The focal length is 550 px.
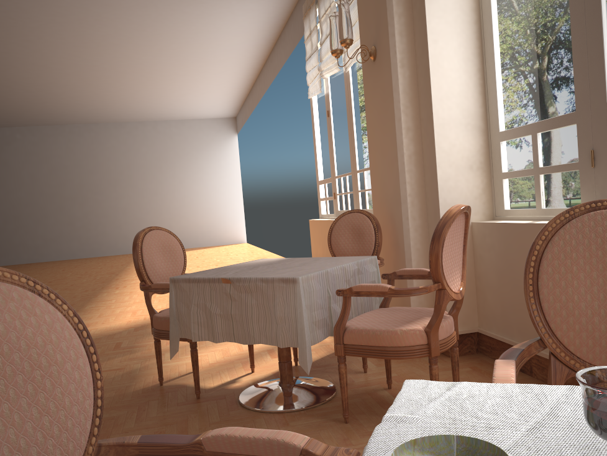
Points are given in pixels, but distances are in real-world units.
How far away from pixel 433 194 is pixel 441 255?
1.17 meters

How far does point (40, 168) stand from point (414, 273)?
16.0 meters

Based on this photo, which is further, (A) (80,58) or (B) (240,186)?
(B) (240,186)

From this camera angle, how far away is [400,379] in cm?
298

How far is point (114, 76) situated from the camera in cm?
1145

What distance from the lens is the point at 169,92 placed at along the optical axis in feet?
43.7

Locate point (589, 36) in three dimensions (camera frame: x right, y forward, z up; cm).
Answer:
(128, 246, 85)

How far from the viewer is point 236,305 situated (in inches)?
99.4

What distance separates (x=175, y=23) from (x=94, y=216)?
9497 mm

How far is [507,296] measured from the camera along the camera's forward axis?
2997 mm

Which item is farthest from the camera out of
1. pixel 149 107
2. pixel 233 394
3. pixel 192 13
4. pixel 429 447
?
pixel 149 107

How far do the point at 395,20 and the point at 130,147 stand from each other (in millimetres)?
14718

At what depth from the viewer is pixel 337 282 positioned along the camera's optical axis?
102 inches

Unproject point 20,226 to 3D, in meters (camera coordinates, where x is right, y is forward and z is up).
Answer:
(-8.29, 16.20, 0.04)

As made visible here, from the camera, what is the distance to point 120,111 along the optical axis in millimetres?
15066

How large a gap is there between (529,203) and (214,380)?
2052 millimetres

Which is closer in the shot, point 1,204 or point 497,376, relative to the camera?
point 497,376

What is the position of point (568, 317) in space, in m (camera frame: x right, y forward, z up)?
(0.60, 1.24, -0.20)

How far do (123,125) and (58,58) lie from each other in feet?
22.8

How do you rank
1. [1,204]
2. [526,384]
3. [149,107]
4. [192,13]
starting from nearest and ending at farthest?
1. [526,384]
2. [192,13]
3. [149,107]
4. [1,204]

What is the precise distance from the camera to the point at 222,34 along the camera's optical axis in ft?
30.7

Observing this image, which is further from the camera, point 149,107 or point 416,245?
point 149,107

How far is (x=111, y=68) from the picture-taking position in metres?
10.8
